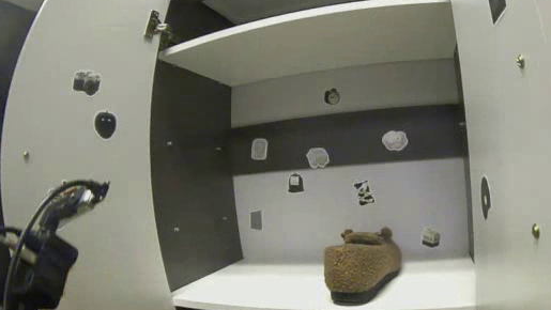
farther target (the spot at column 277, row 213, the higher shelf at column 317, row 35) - the spot at column 277, row 213
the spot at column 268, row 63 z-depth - 67 centimetres
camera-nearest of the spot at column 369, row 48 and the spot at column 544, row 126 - the spot at column 544, row 126
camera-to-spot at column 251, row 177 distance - 78 centimetres
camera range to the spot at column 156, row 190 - 55 centimetres
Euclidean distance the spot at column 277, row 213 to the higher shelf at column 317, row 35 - 43 centimetres
